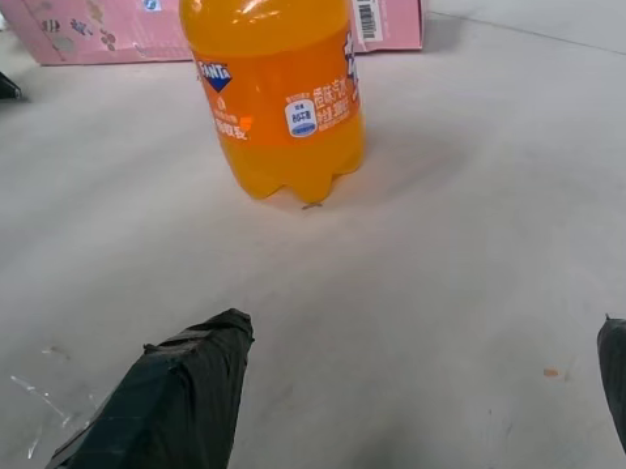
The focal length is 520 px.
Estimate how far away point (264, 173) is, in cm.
21.1
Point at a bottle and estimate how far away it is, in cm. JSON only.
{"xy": [269, 39], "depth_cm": 17.6}
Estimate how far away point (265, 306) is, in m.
0.18
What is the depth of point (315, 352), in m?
0.16
